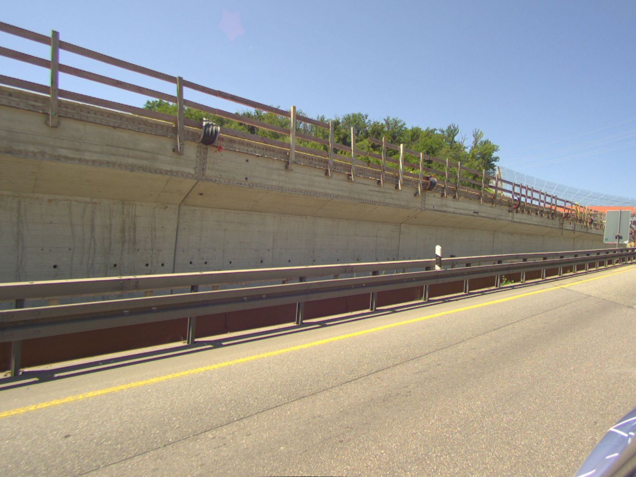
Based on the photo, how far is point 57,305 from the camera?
7.28m

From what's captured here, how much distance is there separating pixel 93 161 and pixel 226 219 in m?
3.98

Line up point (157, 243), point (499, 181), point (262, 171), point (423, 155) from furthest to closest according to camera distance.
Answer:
point (499, 181) > point (423, 155) > point (262, 171) > point (157, 243)

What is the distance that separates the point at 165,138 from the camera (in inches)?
348

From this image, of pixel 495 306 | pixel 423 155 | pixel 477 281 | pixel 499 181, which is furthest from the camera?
pixel 499 181

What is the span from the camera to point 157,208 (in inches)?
385

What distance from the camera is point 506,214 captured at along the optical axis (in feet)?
73.7

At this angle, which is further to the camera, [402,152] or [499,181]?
[499,181]

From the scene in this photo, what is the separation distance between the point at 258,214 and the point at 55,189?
17.5 feet

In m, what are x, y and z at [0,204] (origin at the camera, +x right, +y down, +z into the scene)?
(-6.32, -0.66, 7.65)

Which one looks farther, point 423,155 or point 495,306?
point 423,155

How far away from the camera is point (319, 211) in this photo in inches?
523

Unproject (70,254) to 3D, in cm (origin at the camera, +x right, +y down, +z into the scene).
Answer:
(-547, 33, 854)

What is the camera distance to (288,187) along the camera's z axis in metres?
11.4

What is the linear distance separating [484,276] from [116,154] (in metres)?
9.49

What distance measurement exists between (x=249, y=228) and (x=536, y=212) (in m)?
21.7

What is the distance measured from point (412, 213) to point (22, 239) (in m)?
13.2

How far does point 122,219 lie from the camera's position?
30.3ft

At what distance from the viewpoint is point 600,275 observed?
15837 millimetres

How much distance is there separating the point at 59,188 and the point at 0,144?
58.3 inches

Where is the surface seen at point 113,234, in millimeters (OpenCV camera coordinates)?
(-4822, -96, 9129)

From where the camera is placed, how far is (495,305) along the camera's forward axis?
8.68 metres

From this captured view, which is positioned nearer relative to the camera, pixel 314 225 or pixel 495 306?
pixel 495 306
